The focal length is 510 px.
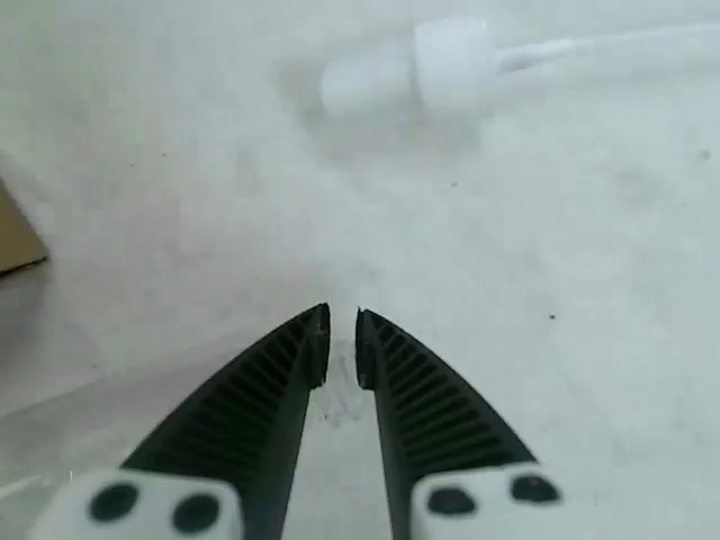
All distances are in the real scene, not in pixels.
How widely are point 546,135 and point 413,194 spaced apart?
38 mm

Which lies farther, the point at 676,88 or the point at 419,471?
the point at 676,88

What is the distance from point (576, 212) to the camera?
13.8 centimetres

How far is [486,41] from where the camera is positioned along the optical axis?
5.12 inches

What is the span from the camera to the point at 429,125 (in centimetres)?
13.7

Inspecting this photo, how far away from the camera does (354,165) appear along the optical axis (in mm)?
142

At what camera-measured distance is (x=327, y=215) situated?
14.6 centimetres

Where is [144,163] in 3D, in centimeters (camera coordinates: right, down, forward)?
(-6.6, -3.1, 14.8)

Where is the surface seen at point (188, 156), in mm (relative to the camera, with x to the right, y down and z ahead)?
(-52, -33, 146)

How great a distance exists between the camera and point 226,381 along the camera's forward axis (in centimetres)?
10.6

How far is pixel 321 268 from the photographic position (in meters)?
0.150

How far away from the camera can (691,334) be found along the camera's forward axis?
0.142 metres

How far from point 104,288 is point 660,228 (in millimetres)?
163

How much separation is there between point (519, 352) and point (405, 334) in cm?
4.3

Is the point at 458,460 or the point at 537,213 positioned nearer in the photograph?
the point at 458,460

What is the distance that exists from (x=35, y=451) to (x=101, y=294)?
0.064 meters

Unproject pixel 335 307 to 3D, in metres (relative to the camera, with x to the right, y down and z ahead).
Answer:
(-0.010, 0.011, 0.152)

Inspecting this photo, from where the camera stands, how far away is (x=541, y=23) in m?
0.129

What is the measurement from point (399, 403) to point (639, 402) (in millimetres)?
86

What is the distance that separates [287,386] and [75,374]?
3.85 inches

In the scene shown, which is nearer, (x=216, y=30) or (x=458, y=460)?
(x=458, y=460)
